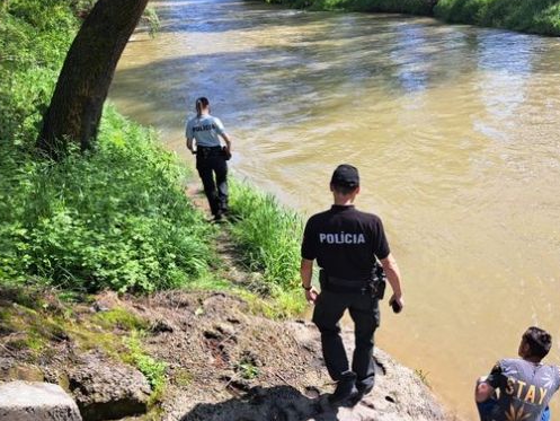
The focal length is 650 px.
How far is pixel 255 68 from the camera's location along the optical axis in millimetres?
21757

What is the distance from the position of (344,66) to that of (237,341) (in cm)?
1713

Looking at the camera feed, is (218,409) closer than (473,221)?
Yes

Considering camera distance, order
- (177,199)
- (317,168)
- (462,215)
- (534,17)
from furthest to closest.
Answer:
1. (534,17)
2. (317,168)
3. (462,215)
4. (177,199)

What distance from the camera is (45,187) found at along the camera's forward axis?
6339mm

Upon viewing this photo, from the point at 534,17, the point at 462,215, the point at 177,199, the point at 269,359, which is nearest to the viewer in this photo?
the point at 269,359

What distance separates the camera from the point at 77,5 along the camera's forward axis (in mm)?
15977

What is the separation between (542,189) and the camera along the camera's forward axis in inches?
376

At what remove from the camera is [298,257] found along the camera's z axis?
707cm

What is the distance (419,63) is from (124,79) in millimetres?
9512

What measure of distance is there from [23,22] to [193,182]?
502cm

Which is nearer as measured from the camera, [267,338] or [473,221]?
[267,338]

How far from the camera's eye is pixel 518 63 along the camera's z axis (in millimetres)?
19255

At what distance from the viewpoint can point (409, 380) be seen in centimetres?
528

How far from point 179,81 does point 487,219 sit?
536 inches

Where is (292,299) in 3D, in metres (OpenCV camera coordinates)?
(0.12, 0.88, 6.44)

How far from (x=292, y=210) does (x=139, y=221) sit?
326 cm

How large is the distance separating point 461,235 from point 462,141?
14.6 ft

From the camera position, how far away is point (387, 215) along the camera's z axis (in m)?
8.97

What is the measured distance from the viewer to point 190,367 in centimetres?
462

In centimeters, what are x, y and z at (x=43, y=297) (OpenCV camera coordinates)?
(-167, 61, 462)

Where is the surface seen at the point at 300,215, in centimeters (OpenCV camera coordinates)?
(28, 6, 908)
